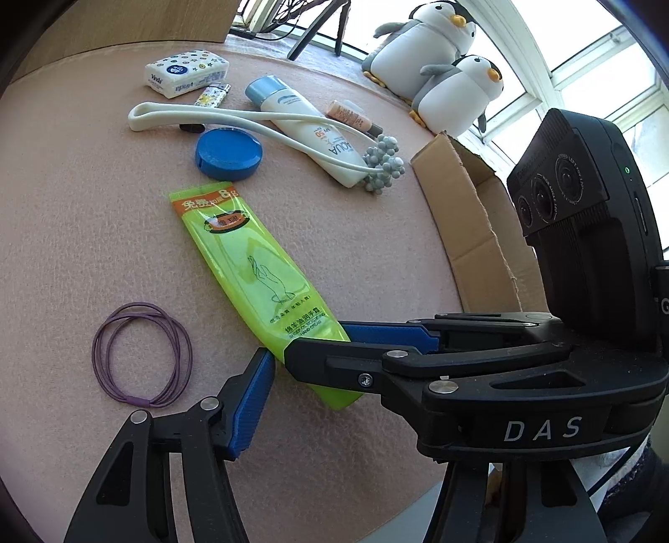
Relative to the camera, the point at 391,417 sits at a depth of 158 millimetres.
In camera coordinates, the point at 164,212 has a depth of 127 millimetres.
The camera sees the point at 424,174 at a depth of 283 millimetres.
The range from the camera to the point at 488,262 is 215 millimetres.
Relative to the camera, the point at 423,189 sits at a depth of 287 millimetres.
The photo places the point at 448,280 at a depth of 249 millimetres.
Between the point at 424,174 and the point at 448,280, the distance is 135 millimetres.
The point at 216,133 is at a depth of 151 millimetres.
